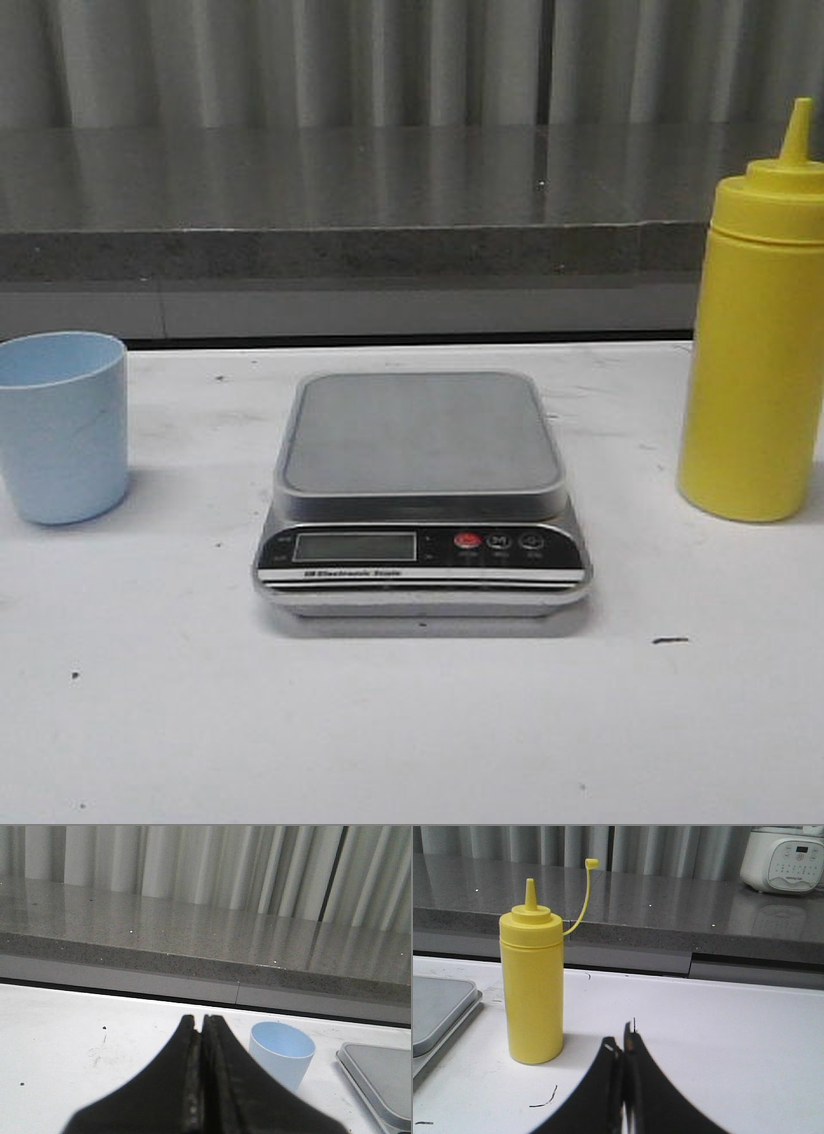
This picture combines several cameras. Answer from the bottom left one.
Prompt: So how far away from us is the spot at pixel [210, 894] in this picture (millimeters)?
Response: I'd say 1183 millimeters.

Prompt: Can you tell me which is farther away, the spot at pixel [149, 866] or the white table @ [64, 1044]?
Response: The spot at pixel [149, 866], I'd say.

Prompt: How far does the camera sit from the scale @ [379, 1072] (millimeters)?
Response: Approximately 413 millimeters.

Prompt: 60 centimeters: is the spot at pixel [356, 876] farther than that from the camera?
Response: yep

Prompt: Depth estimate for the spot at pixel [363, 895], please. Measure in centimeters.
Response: That's 119 centimeters.

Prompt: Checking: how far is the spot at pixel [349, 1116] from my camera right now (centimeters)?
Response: About 38 centimeters from the camera.

